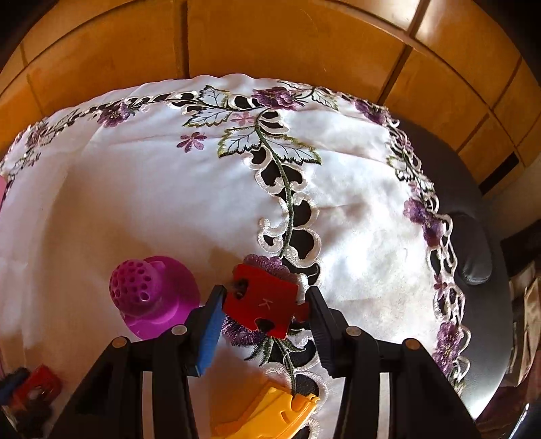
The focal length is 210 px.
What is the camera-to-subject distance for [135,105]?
0.613 ft

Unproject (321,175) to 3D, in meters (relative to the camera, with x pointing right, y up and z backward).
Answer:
(0.048, 0.052, -0.171)

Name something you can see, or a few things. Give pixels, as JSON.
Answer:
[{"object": "dark round table", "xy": [473, 209]}]

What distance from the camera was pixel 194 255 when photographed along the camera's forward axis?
0.13 m

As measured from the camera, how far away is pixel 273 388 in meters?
0.08

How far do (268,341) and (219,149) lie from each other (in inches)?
6.11

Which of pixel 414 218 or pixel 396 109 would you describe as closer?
pixel 414 218

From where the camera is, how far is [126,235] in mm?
126

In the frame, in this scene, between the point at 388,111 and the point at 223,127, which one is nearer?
the point at 223,127

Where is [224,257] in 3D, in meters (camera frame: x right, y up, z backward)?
(-0.027, -0.014, -0.132)

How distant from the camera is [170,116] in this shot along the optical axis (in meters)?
0.18

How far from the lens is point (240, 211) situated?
5.77 inches

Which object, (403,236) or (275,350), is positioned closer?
(275,350)

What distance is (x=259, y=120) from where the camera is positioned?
0.630 feet

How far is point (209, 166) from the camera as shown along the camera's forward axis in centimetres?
16.0

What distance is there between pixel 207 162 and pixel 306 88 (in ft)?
0.67

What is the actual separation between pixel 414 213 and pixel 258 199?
15.9 cm

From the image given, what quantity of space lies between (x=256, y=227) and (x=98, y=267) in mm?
121
